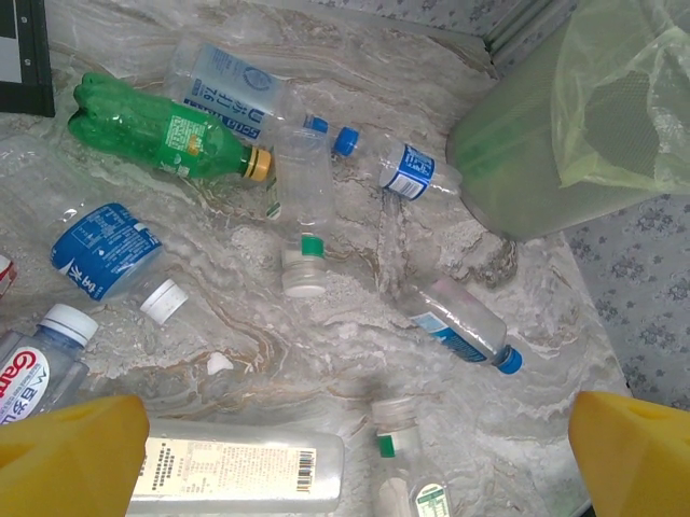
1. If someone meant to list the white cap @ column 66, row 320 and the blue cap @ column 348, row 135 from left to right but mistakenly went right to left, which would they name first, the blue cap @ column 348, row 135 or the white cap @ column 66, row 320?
the blue cap
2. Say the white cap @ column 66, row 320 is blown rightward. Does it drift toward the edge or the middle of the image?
the middle
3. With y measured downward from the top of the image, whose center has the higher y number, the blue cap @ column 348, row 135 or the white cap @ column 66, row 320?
the white cap
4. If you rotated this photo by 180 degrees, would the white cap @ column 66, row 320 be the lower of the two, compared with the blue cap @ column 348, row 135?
no
